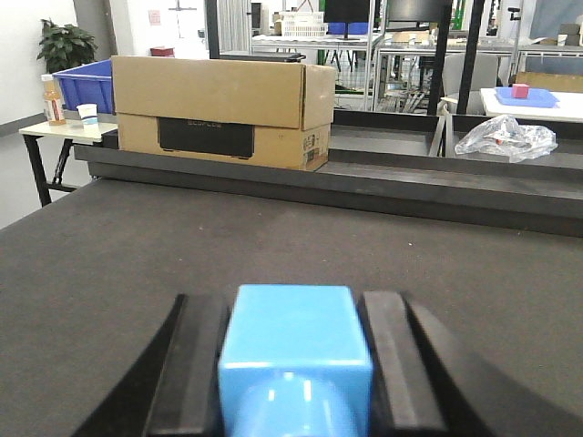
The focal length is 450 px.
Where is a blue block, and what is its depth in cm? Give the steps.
Location: (293, 333)
Endpoints: (219, 360), (373, 360)
Size in the image = 373 − 219 = 154 px
Real size ≈ 2.9 cm
Depth = focal length × real size ÷ size in the image = 450 × 2.9 ÷ 154 = 8.5 cm
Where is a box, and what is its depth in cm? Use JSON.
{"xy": [219, 91], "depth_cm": 96.8}
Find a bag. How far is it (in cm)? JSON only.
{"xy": [506, 137], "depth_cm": 146.8}
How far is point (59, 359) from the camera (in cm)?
57.0
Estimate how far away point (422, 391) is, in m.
0.080
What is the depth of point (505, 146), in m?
1.472
